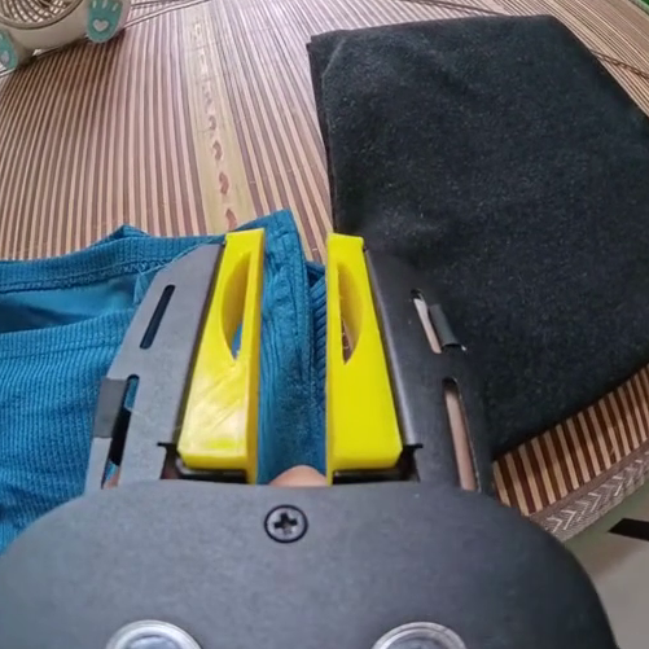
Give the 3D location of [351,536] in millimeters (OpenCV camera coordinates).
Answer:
(4, 32, 51)

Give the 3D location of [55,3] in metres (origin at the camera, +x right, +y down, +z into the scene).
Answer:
(-0.378, -0.421, 0.275)

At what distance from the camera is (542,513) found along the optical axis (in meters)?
0.215

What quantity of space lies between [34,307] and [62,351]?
54mm

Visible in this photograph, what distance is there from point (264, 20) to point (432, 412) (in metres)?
0.486

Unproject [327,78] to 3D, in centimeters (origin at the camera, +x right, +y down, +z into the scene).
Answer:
(0.4, -19.1, 24.0)

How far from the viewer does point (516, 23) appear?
0.257 m

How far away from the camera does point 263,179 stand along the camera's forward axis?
0.280m

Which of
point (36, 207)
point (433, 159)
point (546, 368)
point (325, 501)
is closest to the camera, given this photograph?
point (325, 501)

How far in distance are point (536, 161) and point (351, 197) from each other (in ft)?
0.518

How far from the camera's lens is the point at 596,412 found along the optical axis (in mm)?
231

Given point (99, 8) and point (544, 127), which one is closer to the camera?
point (544, 127)

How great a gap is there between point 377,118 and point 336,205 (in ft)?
0.264

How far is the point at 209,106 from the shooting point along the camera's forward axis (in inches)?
11.97

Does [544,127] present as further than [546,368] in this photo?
Yes

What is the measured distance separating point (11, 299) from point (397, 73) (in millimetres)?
378

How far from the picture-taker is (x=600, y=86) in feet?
0.799

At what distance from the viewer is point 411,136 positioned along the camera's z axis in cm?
23.9

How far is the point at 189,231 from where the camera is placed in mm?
271

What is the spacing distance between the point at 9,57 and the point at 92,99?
229 mm

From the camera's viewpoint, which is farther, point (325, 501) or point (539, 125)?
point (539, 125)

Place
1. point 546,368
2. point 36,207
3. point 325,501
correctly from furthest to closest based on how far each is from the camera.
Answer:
1. point 36,207
2. point 546,368
3. point 325,501

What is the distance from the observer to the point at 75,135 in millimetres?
302
